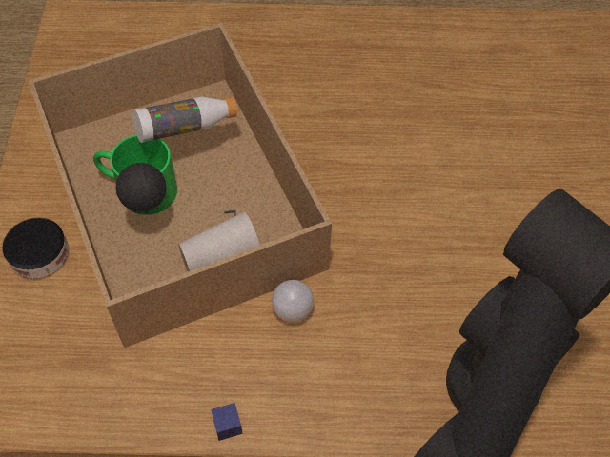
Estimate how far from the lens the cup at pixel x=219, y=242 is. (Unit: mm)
1099 mm
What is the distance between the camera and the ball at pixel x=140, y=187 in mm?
1065 mm
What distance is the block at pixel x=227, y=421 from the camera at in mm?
1002 mm
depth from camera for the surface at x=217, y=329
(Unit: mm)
1103 mm
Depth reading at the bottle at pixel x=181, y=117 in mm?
1147 mm
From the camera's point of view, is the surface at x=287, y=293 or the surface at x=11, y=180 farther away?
The surface at x=11, y=180
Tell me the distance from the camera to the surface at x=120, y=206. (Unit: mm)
1207 mm
